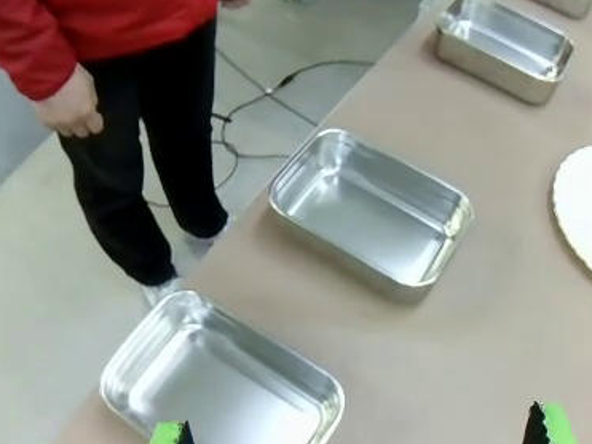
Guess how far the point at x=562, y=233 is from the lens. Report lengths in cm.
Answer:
61.2cm
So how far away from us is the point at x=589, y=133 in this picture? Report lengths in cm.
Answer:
70.3cm
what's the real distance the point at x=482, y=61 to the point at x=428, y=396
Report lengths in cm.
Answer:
44.4cm
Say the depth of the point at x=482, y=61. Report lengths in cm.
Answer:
71.5cm
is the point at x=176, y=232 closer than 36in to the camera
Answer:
no
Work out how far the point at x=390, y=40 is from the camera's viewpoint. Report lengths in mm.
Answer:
2127mm
